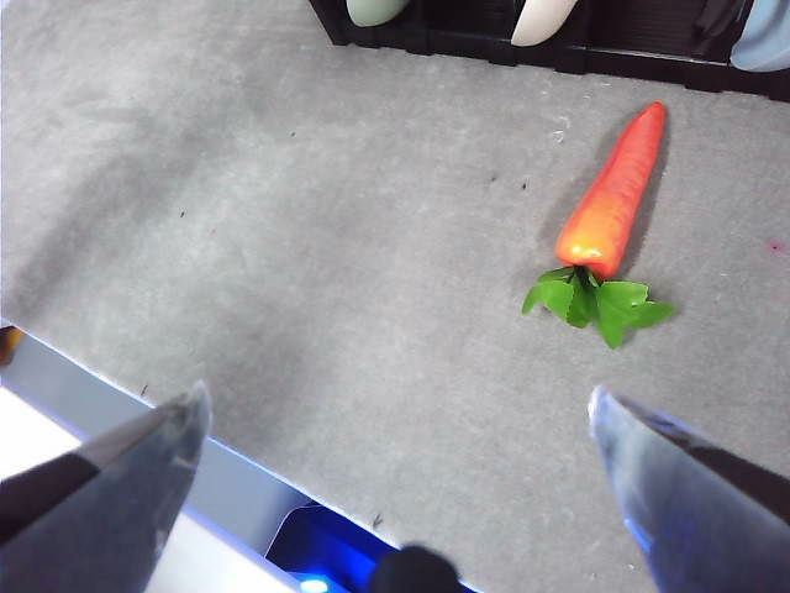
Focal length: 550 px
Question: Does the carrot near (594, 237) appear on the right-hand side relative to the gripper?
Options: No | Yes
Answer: Yes

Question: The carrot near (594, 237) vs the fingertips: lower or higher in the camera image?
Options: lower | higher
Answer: higher

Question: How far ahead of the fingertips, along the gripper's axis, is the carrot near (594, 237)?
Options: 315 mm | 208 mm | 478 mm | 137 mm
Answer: 208 mm

